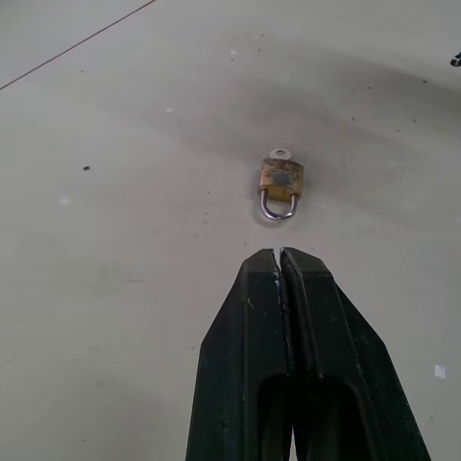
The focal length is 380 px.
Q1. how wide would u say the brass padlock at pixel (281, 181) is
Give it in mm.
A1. I'd put it at 22 mm.

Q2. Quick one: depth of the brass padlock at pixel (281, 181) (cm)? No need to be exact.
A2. Depth: 20 cm.

